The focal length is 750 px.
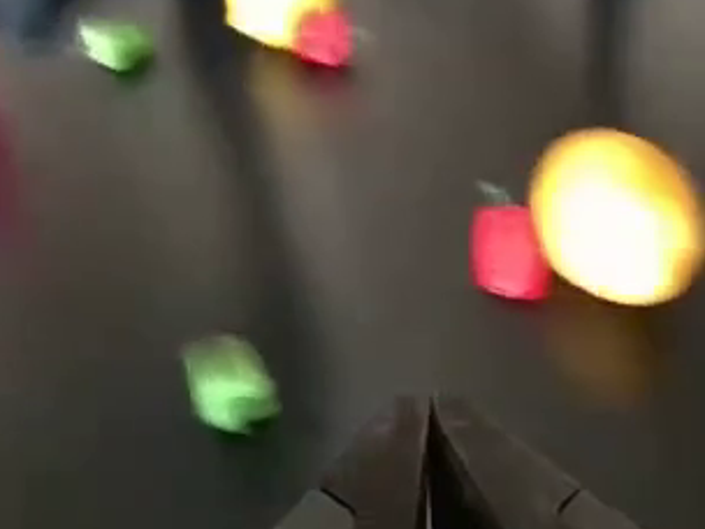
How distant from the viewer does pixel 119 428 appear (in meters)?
0.29

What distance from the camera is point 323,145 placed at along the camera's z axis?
1.343 ft

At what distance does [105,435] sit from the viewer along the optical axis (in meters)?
0.29

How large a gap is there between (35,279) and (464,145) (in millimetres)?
224

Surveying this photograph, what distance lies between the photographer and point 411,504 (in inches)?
2.73

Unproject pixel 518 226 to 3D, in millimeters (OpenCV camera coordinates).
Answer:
(69, -16, 314)

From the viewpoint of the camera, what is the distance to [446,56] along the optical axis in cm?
45.9

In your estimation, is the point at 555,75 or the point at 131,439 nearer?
the point at 131,439

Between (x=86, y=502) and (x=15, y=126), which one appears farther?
(x=15, y=126)

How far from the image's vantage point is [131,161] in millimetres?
417

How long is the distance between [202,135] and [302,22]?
104 millimetres

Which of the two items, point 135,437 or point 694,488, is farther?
point 135,437

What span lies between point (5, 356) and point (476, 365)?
7.91 inches

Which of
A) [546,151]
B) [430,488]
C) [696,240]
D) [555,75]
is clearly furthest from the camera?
[555,75]

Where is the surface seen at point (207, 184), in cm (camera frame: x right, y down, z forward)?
(-7.5, -4.1, 39.5)

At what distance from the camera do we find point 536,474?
0.08 meters

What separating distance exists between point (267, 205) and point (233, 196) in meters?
0.02

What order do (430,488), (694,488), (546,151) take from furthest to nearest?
(546,151), (694,488), (430,488)

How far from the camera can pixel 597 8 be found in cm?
48.2

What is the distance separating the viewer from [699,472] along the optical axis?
250mm

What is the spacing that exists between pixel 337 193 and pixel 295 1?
0.525ft

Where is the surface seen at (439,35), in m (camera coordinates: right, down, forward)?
(0.054, -0.142, 0.476)

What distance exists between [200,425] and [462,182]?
0.18 metres
